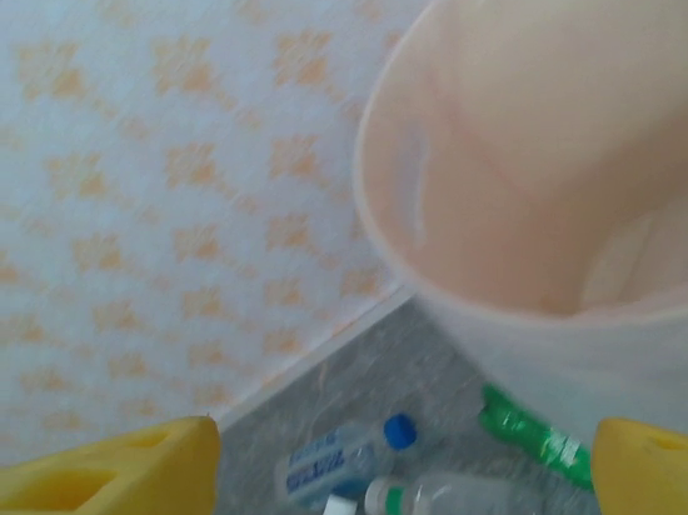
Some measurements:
Input: Camera frame question: should the TCP go up or down to point at the white-capped bottle at (459, 514)? Answer in a sentence.
Output: Per the wrist feed, pointing the jaws at the white-capped bottle at (459, 514) needs a move down.
Input: How far is the green bottle at (554, 449) displaced sideways from the gripper fingers, in cm? Answer in a sentence.
Output: For the fingers to line up with the green bottle at (554, 449), the hand should shift 11.3 centimeters to the right.
Input: Sideways distance, fingertips to the white-capped bottle at (459, 514), in cm? Answer in a sentence.
Output: For the fingers to line up with the white-capped bottle at (459, 514), the hand should shift 4.3 centimeters to the right.
Input: Give me the range from the camera to the white-capped bottle at (459, 514). Measure in cm. Answer in a sentence.
Output: From where the picture was taken, the white-capped bottle at (459, 514) is about 39.2 centimeters away.
Input: Along the direction of approach, how far does the green bottle at (554, 449) lie ahead of the tips, in cm? Answer in a sentence.
Output: Depth-wise, along the approach, the green bottle at (554, 449) lies in front of the fingers by 20.0 centimeters.
